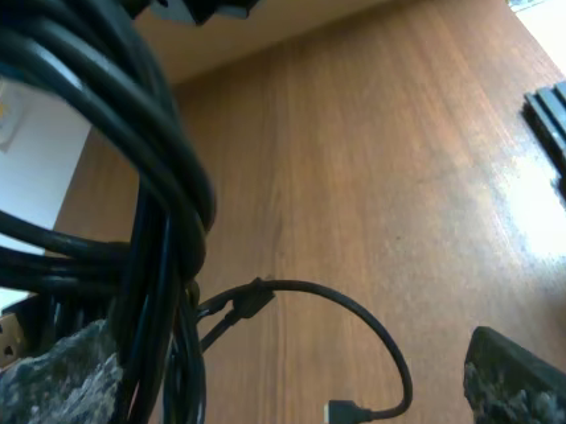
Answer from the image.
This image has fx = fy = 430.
Query: Can you tell me the distance from the gripper's fingers to the small plug at pixel [344, 410], in meters?
Result: 0.339 m.
